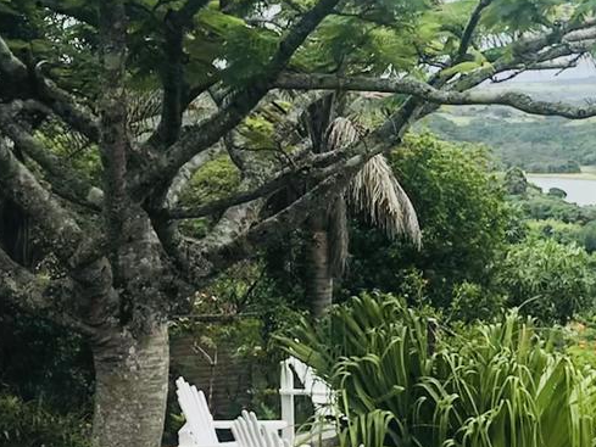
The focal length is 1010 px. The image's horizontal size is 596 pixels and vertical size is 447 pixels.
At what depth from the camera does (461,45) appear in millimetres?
6031

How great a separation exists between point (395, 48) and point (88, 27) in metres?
2.34

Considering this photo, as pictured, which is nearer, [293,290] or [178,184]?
[178,184]

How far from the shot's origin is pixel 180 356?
35.8 feet

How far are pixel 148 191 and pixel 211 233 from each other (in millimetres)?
811

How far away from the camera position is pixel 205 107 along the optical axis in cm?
1143

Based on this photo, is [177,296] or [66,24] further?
[66,24]

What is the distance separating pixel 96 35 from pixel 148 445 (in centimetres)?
289

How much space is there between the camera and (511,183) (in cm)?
1482

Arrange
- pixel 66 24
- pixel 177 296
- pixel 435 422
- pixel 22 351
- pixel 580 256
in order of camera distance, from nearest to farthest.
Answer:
pixel 435 422
pixel 177 296
pixel 66 24
pixel 22 351
pixel 580 256

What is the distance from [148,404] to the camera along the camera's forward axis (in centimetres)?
562

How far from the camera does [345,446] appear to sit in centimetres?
453

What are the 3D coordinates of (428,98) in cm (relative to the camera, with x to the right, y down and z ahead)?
(70, -67, 541)

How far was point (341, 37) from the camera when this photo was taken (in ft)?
19.5

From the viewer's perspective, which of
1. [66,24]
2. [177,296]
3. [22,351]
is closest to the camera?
[177,296]

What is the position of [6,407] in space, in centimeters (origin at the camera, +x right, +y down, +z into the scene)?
(-250, 161, 926)

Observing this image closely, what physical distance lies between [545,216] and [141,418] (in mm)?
22876

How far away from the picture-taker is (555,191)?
30.4 m

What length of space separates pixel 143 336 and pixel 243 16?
214 centimetres

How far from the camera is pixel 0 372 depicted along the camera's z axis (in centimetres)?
1046

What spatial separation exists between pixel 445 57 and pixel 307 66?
3.13 feet

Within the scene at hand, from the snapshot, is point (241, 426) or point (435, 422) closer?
point (435, 422)

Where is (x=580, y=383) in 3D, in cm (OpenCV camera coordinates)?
(126, 71, 439)
